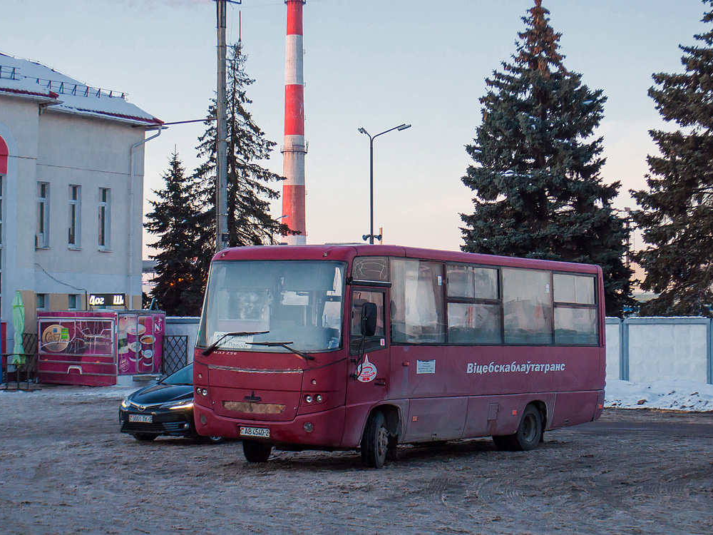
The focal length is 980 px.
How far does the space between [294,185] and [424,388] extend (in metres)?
45.3

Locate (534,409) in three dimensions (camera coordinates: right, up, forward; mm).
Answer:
(2804, -2231, 15376)

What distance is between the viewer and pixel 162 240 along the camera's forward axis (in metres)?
57.4

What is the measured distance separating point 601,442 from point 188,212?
141ft

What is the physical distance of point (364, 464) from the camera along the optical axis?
40.0 feet

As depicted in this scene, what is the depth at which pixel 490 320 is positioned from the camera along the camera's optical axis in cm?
1440

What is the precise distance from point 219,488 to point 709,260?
30095mm

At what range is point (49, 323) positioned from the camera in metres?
31.8

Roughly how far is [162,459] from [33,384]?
64.4ft

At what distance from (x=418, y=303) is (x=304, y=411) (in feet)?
7.87

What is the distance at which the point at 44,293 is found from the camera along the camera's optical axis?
34150 mm

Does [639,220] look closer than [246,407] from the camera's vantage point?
No

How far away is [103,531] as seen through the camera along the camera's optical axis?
315 inches

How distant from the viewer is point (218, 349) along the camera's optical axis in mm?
12204

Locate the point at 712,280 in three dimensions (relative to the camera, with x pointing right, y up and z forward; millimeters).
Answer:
(13519, -501, 36994)

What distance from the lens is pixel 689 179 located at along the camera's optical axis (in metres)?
37.0

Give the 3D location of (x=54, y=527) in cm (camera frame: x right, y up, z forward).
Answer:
(-253, -218, 818)

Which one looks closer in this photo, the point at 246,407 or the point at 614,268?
the point at 246,407

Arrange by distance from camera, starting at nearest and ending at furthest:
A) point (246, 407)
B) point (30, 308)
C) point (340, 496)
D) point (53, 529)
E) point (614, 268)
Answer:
1. point (53, 529)
2. point (340, 496)
3. point (246, 407)
4. point (30, 308)
5. point (614, 268)

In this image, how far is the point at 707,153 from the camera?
37.1 metres

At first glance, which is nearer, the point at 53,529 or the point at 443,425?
the point at 53,529

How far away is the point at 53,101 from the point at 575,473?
1011 inches

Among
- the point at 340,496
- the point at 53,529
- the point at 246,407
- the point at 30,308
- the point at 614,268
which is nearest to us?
the point at 53,529
